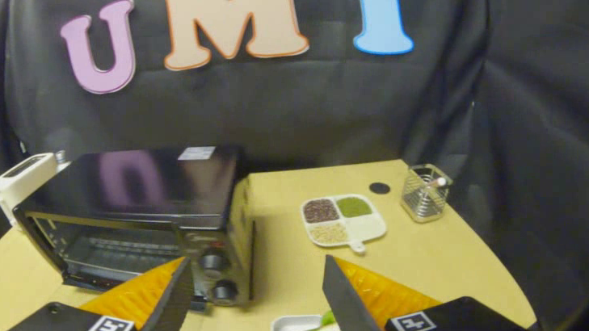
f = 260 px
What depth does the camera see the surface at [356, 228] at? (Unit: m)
Roughly 0.480 meters.
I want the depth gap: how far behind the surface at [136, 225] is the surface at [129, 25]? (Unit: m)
Depth difference is 0.268 meters.
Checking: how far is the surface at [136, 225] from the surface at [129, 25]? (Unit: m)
My estimate is 0.625 meters.
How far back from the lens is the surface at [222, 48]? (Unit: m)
I'd estimate 0.575 meters.
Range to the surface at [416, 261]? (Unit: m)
It's about 0.401 meters away.
